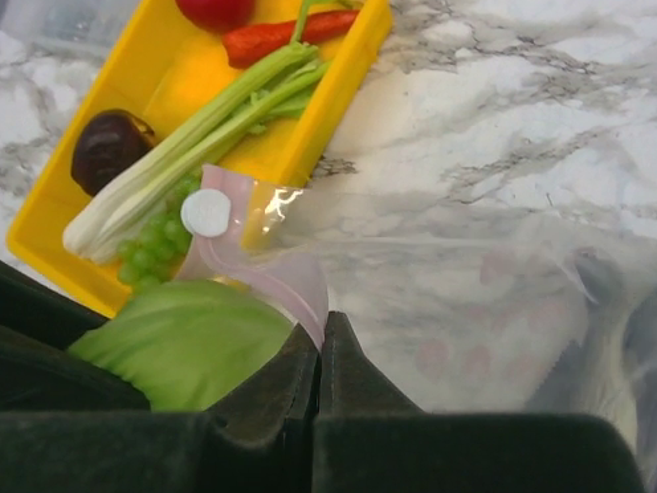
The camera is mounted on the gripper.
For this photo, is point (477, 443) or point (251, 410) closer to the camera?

point (477, 443)

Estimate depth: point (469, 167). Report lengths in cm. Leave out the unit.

42.1

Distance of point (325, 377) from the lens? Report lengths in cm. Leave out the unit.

9.7

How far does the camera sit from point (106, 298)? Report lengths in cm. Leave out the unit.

46.2

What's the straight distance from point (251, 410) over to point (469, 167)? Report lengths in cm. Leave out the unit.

37.5

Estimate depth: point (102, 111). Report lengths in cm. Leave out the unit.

49.8

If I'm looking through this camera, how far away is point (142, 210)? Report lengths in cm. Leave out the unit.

48.2

